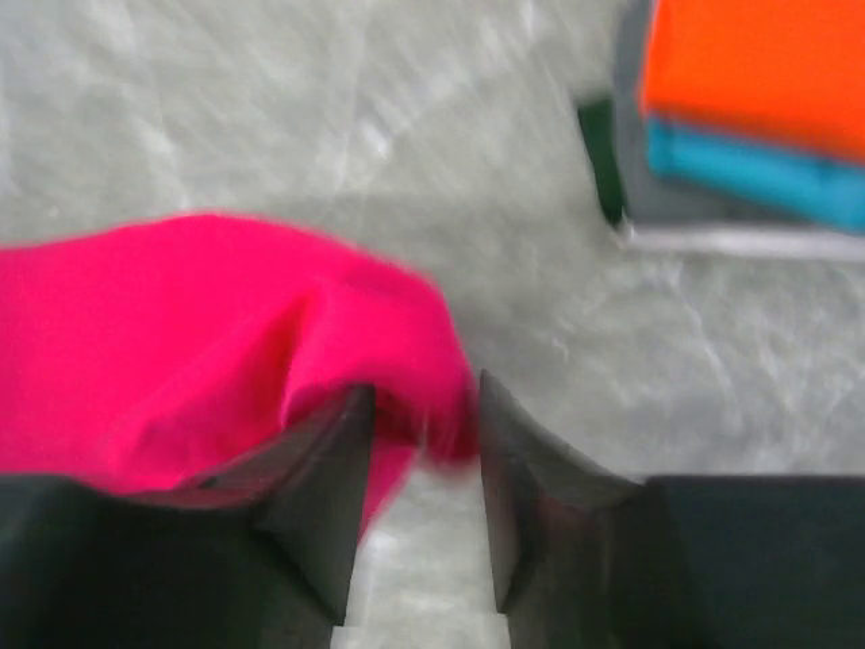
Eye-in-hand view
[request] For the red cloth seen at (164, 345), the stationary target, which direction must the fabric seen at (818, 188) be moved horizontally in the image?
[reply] left
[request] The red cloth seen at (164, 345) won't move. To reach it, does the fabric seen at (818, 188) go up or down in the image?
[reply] down
